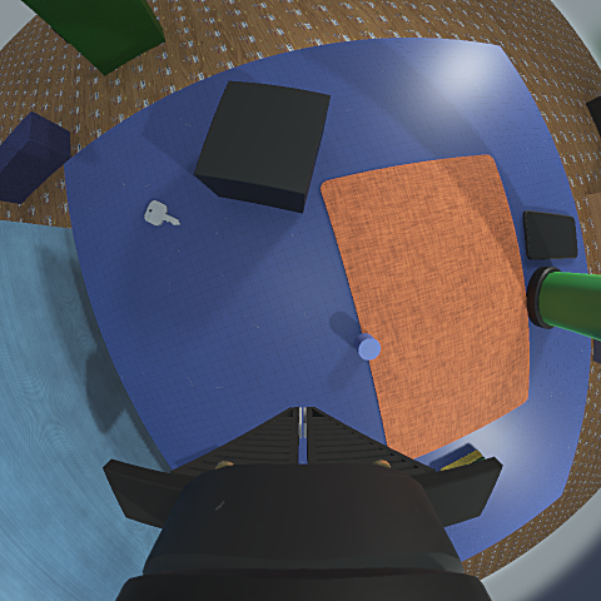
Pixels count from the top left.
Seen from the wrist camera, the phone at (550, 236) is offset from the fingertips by 0.363 meters to the right.
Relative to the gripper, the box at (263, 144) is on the left.
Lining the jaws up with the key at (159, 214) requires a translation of 0.162 meters to the left and 0.131 meters up.
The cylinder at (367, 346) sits 0.170 meters from the gripper's fingertips.
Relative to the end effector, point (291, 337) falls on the left.
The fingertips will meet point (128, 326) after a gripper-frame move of 0.214 meters to the left, 0.000 meters up and 0.176 meters forward.
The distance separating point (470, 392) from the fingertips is 0.305 meters.
